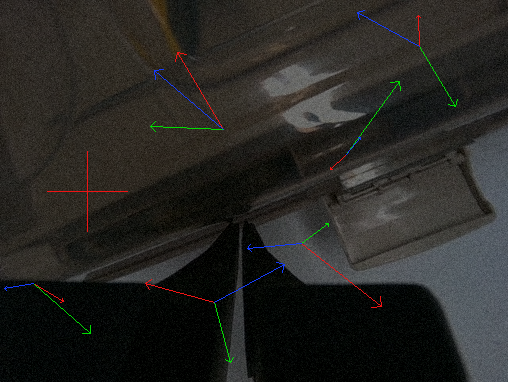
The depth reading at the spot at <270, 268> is 3.6 inches.
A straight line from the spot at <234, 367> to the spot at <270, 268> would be 1.1 inches long.
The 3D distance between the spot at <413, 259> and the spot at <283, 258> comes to 4.7 inches.
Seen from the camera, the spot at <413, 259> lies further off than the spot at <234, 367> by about 8.1 inches.
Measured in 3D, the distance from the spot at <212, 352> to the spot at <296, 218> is 9.1 inches.
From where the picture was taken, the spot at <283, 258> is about 11.6 inches away.
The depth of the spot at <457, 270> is 10.8 inches.
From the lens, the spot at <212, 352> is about 2.5 inches away.
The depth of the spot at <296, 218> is 11.5 inches.
